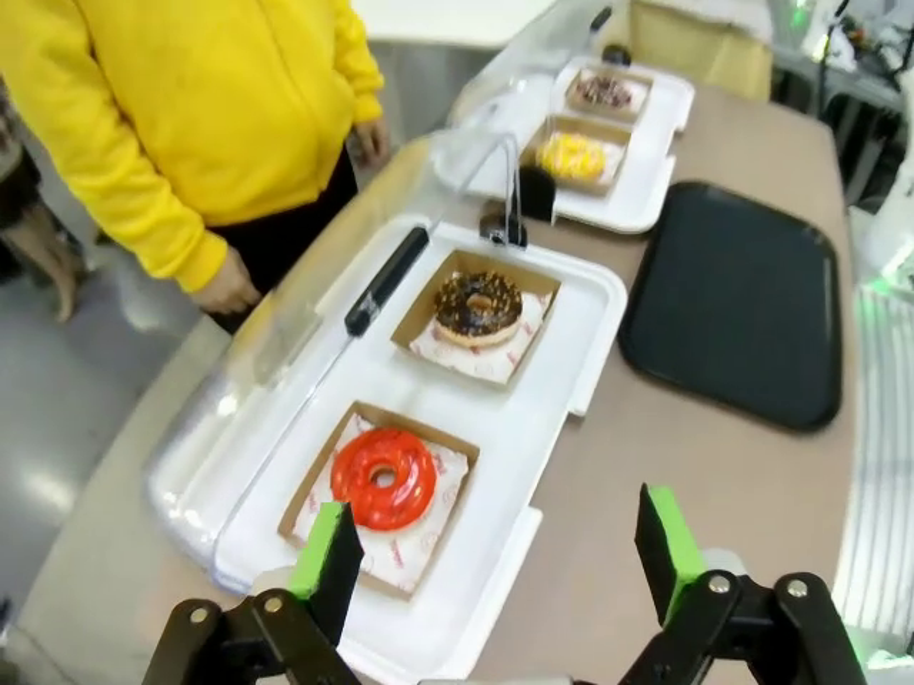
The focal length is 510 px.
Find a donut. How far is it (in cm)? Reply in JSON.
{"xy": [392, 453], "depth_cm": 43.6}
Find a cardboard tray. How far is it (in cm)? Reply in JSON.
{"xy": [459, 263], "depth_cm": 57.5}
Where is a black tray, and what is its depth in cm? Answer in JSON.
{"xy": [731, 320], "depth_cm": 52.8}
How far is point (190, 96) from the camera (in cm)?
43.7
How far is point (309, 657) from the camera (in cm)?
7.6
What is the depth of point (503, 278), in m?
0.541
